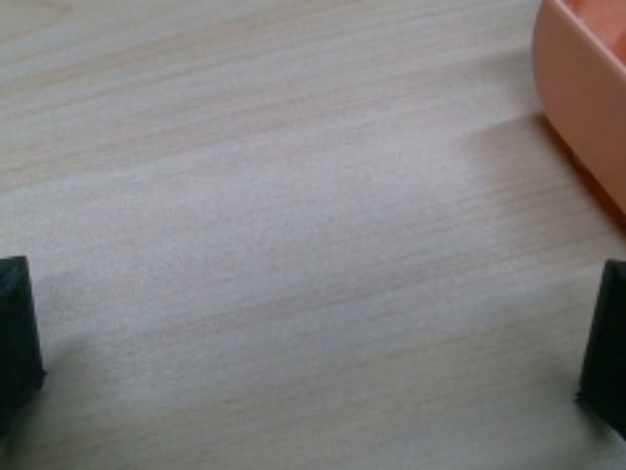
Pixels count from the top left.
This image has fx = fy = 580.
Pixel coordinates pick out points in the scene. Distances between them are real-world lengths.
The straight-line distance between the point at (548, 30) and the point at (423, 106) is 2.7 cm.
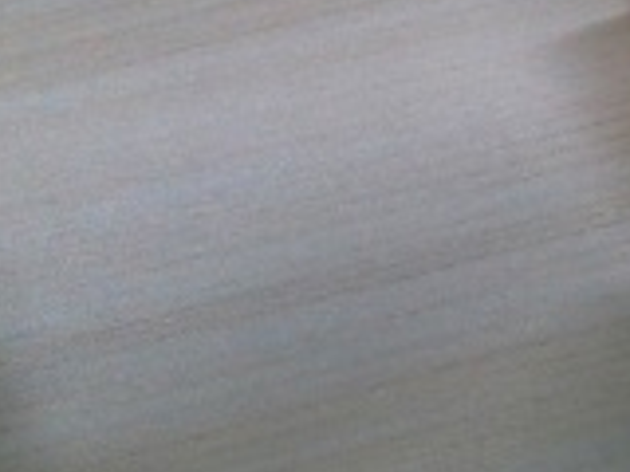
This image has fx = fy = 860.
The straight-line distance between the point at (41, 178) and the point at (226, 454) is 4.3 cm.
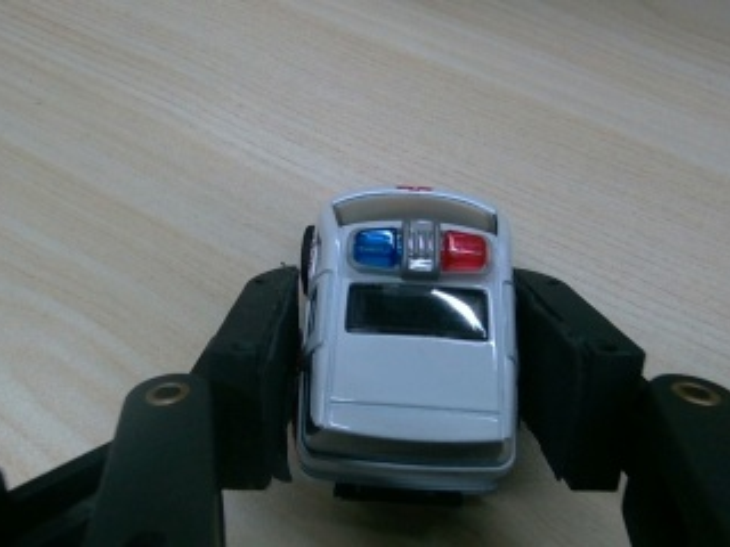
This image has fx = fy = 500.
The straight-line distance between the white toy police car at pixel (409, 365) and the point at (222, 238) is 6.9 cm.
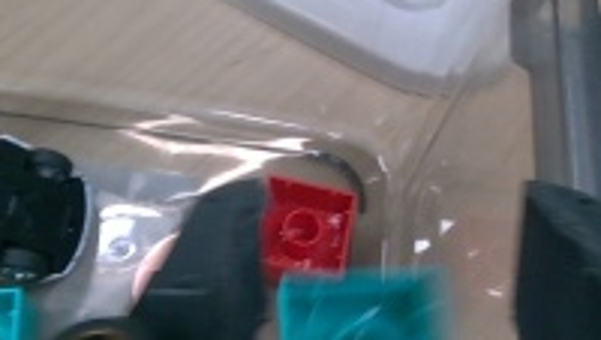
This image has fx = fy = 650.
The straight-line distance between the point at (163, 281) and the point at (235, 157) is 18.3 cm.
